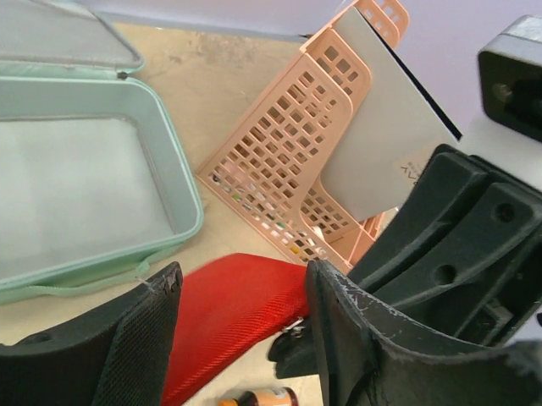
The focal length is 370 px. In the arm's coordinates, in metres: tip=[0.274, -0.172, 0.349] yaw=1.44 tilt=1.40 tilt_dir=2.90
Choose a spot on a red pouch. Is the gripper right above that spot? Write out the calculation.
Red pouch: at (236, 309)
Where the gripper would land: (97, 362)
Error right in the picture ≈ 0.001 m
Error up in the picture ≈ -0.014 m, after correcting for the viewing angle (in raw pixels, the point is above the landing spot)
Picture right, in the arm's axes = (cos(yaw), sin(yaw)) = (cos(1.44), sin(1.44)) = (0.130, 0.991)
Picture up, in the arm's axes = (-sin(yaw), cos(yaw)) = (-0.991, 0.130)
Move = error right × picture right + error up × picture up = 0.001 × (0.130, 0.991) + (-0.014) × (-0.991, 0.130) = (0.014, -0.001) m
Goal = tip + move = (0.274, -0.172) + (0.014, -0.001) = (0.288, -0.173) m
Distance to move = √(0.014² + (-0.001)²) = 0.014 m
Lined up (within 0.02 m)? 0.014 < 0.02, so yes
